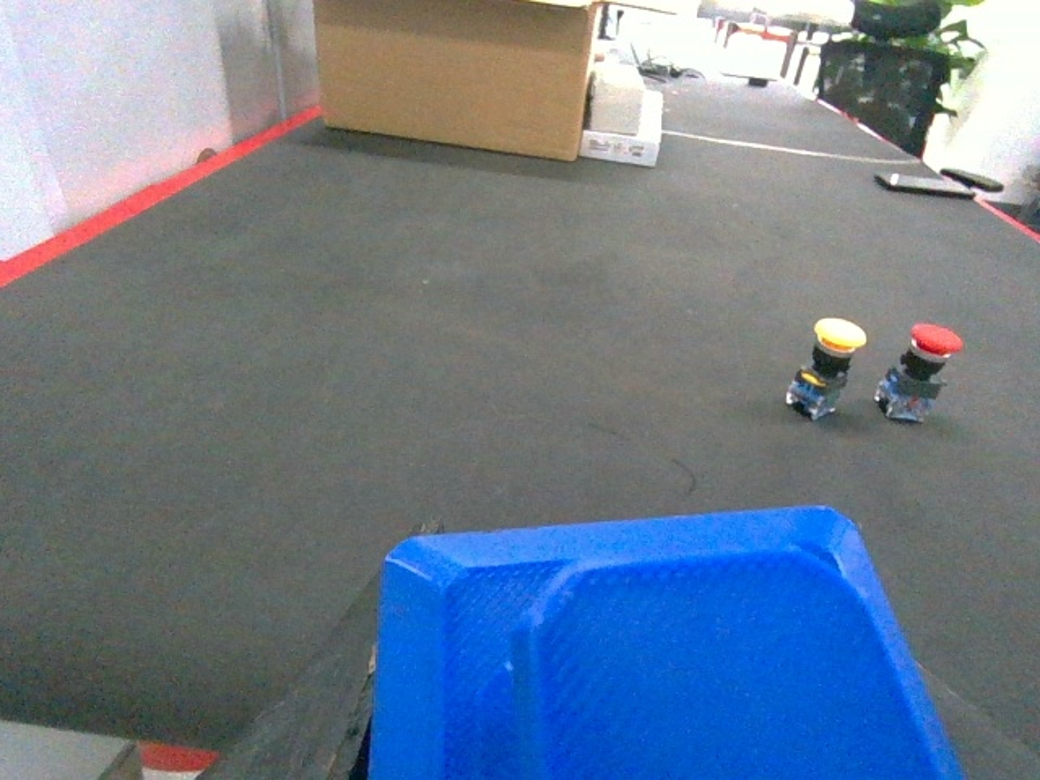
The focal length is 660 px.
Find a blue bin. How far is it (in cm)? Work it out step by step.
Position in the image: (712, 645)
Endpoints: (379, 643), (905, 643)
Span in pixels = 905 - 379 = 526 px
True span ≈ 5.1 cm
Depth = focal length * true span / span in pixels = 660 * 5.1 / 526 = 6.4 cm
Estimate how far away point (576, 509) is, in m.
0.44
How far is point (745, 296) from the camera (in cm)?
75.7
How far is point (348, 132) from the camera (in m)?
1.18
